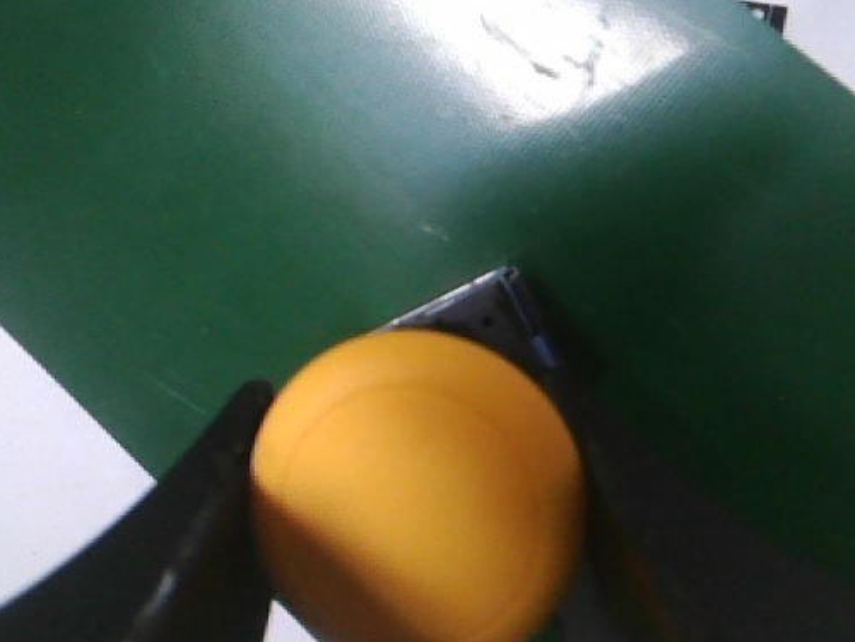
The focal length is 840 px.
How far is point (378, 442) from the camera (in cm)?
8.5
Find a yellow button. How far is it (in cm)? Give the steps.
Position in the image: (421, 490)
Edge pixels: (255, 487), (583, 487)
Apparent size = 583 - 255 = 328 px
Actual size: about 3.4 cm
Depth = focal length * actual size / apparent size = 840 * 3.4 / 328 = 8.7 cm
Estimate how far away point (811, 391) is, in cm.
15.4
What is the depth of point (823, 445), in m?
0.154
